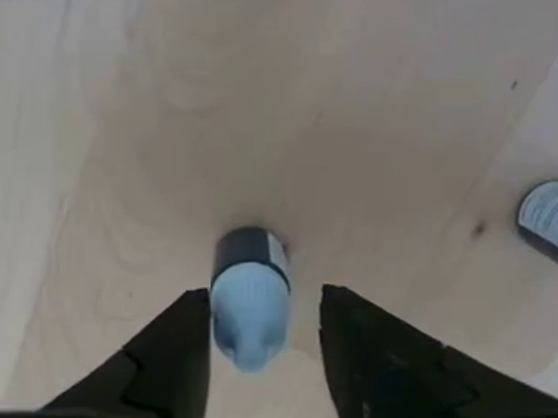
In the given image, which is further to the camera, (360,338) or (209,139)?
(209,139)

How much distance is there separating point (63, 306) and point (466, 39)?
0.381ft

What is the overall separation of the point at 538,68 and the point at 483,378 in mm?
79

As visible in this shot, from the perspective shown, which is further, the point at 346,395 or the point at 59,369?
the point at 59,369

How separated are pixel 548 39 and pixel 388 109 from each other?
37mm

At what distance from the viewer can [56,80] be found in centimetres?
10.8

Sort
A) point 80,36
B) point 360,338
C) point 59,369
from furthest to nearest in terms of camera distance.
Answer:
point 59,369 → point 80,36 → point 360,338

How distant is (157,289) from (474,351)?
0.085 meters

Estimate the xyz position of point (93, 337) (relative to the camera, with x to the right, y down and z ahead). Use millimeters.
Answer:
(-50, 35, 128)

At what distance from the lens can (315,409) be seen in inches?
5.55

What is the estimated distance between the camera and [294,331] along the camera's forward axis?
13.3 cm

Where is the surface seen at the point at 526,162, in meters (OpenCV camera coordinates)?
(0.057, -0.011, 0.125)

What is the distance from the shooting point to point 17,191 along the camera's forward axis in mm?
115

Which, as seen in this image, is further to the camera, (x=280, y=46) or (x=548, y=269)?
(x=548, y=269)

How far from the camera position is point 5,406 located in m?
0.132

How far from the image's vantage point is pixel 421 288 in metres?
0.132

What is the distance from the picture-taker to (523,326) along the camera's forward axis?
138 millimetres

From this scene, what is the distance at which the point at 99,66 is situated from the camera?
0.355ft

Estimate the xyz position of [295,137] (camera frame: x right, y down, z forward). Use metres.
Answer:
(0.003, -0.017, 0.118)

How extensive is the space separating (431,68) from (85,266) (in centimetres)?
9.5

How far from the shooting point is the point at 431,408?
6.4 cm

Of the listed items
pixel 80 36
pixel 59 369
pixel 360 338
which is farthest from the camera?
pixel 59 369

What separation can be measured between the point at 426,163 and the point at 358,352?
0.182ft
